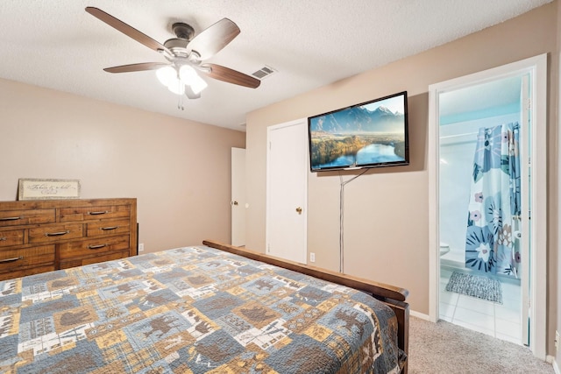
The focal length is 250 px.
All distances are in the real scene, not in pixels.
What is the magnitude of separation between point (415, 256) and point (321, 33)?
6.92 feet

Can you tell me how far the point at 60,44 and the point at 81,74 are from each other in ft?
2.10

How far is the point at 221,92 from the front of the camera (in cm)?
318

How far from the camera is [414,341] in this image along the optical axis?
1906 mm

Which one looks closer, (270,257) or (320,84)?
(270,257)

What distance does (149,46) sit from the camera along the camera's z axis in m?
1.66

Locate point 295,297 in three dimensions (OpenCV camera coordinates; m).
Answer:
(0.08, 0.56, 1.24)

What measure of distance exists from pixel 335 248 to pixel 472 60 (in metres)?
2.16

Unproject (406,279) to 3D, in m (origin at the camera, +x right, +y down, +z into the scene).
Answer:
(1.19, 0.88, 2.31)

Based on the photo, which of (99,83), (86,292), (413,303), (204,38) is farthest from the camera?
(99,83)

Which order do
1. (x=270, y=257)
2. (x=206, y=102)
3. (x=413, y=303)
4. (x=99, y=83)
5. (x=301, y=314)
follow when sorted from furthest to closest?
(x=206, y=102)
(x=99, y=83)
(x=413, y=303)
(x=270, y=257)
(x=301, y=314)

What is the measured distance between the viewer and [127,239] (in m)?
3.13

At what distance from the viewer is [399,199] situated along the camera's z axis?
7.82 ft

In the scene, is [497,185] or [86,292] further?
[497,185]

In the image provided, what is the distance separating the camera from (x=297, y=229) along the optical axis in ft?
10.8

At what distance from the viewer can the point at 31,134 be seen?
2.93 m

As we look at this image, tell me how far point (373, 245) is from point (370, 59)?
1859 mm

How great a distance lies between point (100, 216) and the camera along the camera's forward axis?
291 centimetres

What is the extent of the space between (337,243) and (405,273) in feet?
2.51

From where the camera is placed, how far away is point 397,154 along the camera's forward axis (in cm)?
227

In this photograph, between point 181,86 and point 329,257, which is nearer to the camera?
point 181,86

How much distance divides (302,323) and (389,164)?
181 centimetres

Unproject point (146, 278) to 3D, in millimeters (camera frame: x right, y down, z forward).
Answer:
(-808, 556, 1480)
